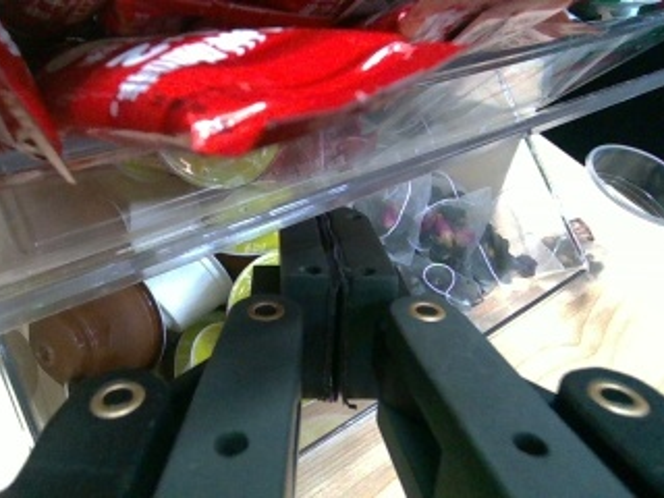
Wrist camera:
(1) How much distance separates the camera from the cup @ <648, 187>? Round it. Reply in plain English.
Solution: From the lens, the cup @ <648, 187> is about 31cm away.
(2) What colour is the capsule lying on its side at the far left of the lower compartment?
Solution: Brown
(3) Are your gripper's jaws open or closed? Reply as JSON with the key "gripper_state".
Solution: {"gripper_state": "closed"}
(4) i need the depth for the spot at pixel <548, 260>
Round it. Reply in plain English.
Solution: The depth of the spot at pixel <548, 260> is 26cm.
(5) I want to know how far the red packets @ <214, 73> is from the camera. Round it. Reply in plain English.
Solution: The camera is separated from the red packets @ <214, 73> by 4cm.
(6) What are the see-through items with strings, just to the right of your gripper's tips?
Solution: They are sheer tea bags with dried leaves or flowers inside.
